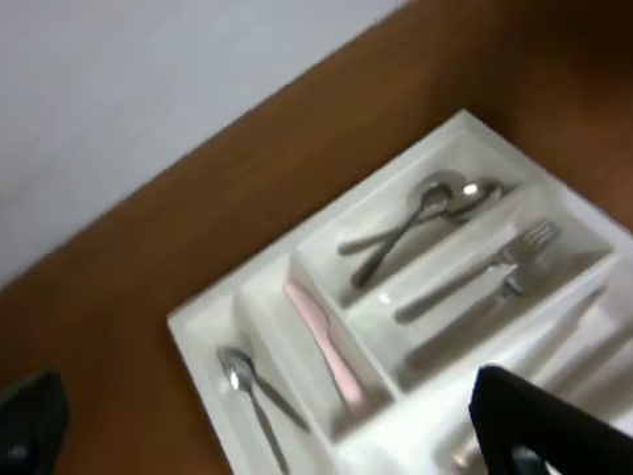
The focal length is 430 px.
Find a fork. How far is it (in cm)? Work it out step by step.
Position in the image: (533, 239)
Edge pixels: (404, 322), (556, 225)
Size in the image = √((556 − 404)² + (322 − 225)²) = 180 px
Real size ≈ 18.6 cm
Distance = focal length × real size ÷ size in the image = 430 × 18.6 ÷ 180 = 44.4 cm
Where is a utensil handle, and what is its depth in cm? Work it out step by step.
Position in the image: (420, 305)
Edge pixels: (397, 321), (492, 257)
Size in the image = √((492 − 397)² + (321 − 257)²) = 115 px
Real size ≈ 12.4 cm
Distance = focal length × real size ÷ size in the image = 430 × 12.4 ÷ 115 = 46.4 cm
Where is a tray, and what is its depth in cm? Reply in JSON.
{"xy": [398, 440], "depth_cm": 41.2}
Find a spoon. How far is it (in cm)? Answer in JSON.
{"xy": [480, 193], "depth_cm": 48.3}
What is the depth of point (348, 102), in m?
0.632
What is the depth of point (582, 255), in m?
0.420
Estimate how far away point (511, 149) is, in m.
0.465
